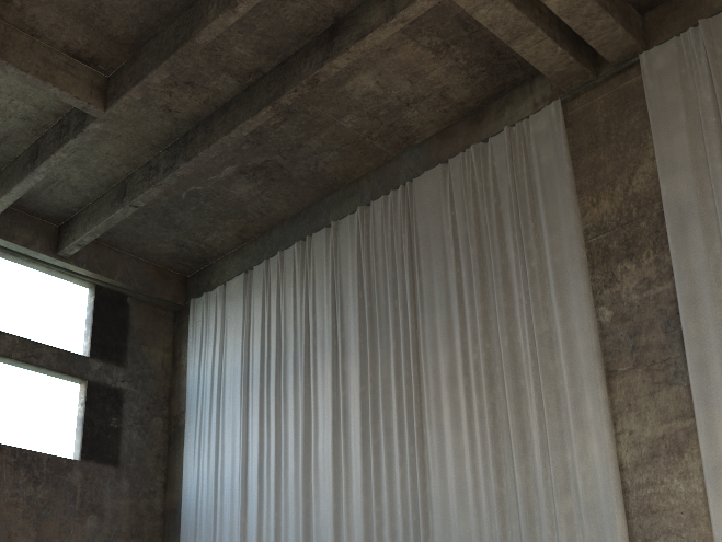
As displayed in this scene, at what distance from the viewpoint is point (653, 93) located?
37.1ft

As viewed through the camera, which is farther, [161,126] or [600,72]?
[161,126]

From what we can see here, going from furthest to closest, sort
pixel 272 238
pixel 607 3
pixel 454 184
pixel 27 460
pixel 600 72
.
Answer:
pixel 272 238 → pixel 27 460 → pixel 454 184 → pixel 600 72 → pixel 607 3

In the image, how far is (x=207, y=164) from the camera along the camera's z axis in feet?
47.7

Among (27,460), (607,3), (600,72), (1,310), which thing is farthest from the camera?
(1,310)

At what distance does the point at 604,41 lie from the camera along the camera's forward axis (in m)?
11.6

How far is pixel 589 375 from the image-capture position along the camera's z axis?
34.8 ft

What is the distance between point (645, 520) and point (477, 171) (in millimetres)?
5214

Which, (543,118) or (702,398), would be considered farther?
(543,118)

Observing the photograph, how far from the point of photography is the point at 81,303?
42418 millimetres

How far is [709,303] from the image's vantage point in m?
9.88

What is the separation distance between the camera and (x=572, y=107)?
12357mm

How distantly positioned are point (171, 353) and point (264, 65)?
6410 mm

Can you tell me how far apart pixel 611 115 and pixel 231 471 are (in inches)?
296

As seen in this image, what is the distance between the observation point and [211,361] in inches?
625

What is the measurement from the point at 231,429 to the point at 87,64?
18.9 ft

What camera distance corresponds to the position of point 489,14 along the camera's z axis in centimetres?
1121

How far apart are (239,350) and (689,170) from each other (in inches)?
304

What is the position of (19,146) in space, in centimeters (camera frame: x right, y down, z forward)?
(-489, -176, 1403)

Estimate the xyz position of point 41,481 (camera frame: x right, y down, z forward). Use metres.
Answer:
(-4.87, 3.19, 14.37)

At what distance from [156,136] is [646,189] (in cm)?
682

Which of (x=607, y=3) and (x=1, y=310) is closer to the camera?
(x=607, y=3)

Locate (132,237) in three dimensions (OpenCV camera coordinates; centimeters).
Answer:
(-385, -55, 1632)
